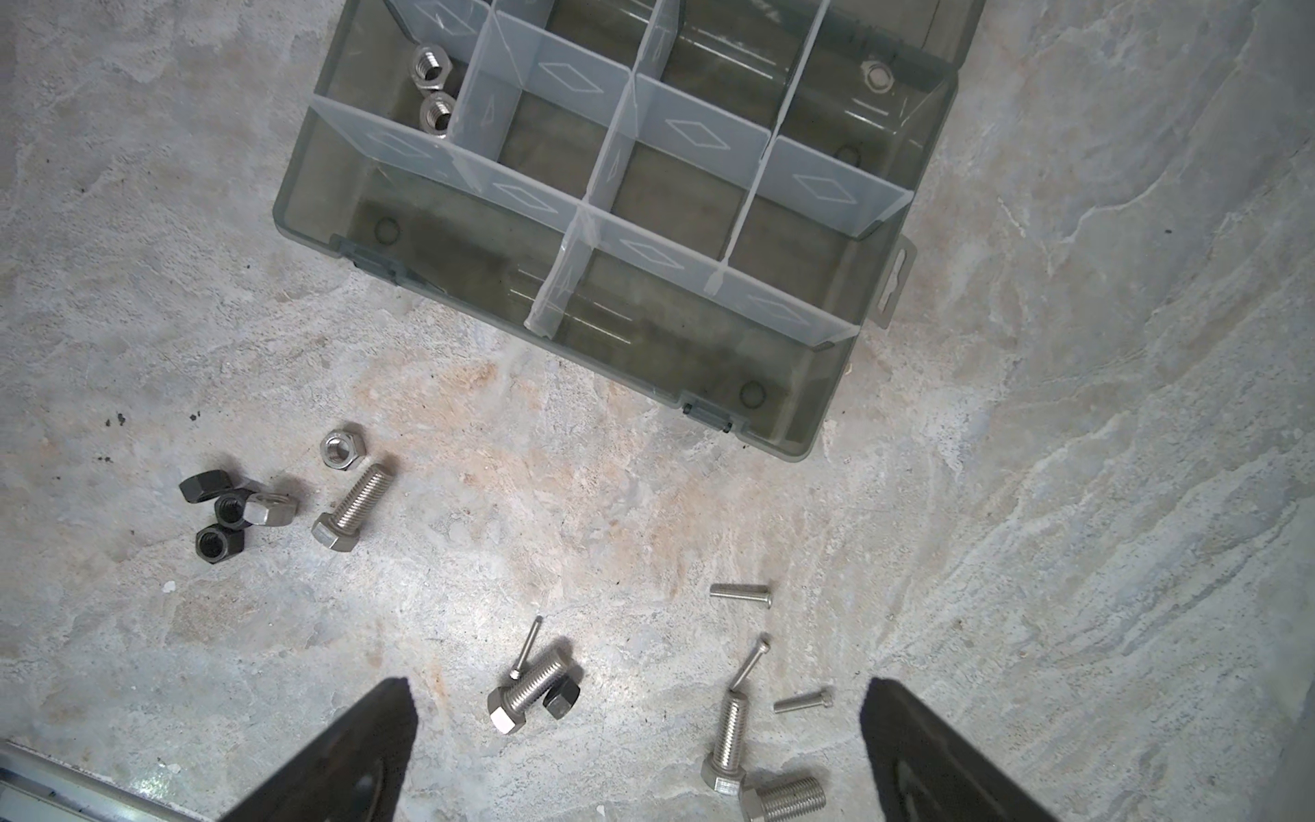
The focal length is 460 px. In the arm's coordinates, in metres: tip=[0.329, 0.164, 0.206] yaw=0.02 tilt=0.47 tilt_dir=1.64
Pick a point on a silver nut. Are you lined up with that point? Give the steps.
Silver nut: pixel (271, 509)
Where the gripper would land: (638, 530)
Offset right in the picture ≈ -0.215 m
Offset up in the picture ≈ 0.015 m
Picture right, in the arm's axes = (cos(yaw), sin(yaw)) = (cos(0.02), sin(0.02)) = (1.000, 0.020)
Picture up, in the arm's axes = (-sin(yaw), cos(yaw)) = (-0.020, 1.000)
Move = offset right × picture right + offset up × picture up = -0.215 × (1.000, 0.020) + 0.015 × (-0.020, 1.000) = (-0.215, 0.011) m
Target = tip + move = (0.329, 0.164) + (-0.215, 0.011) = (0.114, 0.175) m
Distance to move = √((-0.215)² + 0.011²) = 0.215 m
Lined up (within 0.02 m)? 0.215 ≥ 0.02, so no
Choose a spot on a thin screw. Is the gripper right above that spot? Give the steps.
Thin screw: pixel (723, 589)
Where the gripper would land: (638, 530)
Offset right in the picture ≈ 0.052 m
Offset up in the picture ≈ -0.033 m
Picture right, in the arm's axes = (cos(yaw), sin(yaw)) = (cos(0.02), sin(0.02)) = (1.000, 0.020)
Picture up, in the arm's axes = (-sin(yaw), cos(yaw)) = (-0.020, 1.000)
Move = offset right × picture right + offset up × picture up = 0.052 × (1.000, 0.020) + (-0.033) × (-0.020, 1.000) = (0.053, -0.032) m
Target = tip + move = (0.329, 0.164) + (0.053, -0.032) = (0.382, 0.132) m
Distance to move = √(0.053² + (-0.032)²) = 0.062 m
Lined up (within 0.02 m)? 0.062 ≥ 0.02, so no
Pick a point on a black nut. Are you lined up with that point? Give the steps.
Black nut: pixel (203, 486)
Where the gripper would land: (638, 530)
Offset right in the picture ≈ -0.257 m
Offset up in the picture ≈ 0.028 m
Picture right, in the arm's axes = (cos(yaw), sin(yaw)) = (cos(0.02), sin(0.02)) = (1.000, 0.020)
Picture up, in the arm's axes = (-sin(yaw), cos(yaw)) = (-0.020, 1.000)
Move = offset right × picture right + offset up × picture up = -0.257 × (1.000, 0.020) + 0.028 × (-0.020, 1.000) = (-0.258, 0.023) m
Target = tip + move = (0.329, 0.164) + (-0.258, 0.023) = (0.071, 0.187) m
Distance to move = √((-0.258)² + 0.023²) = 0.259 m
Lined up (within 0.02 m)? 0.259 ≥ 0.02, so no
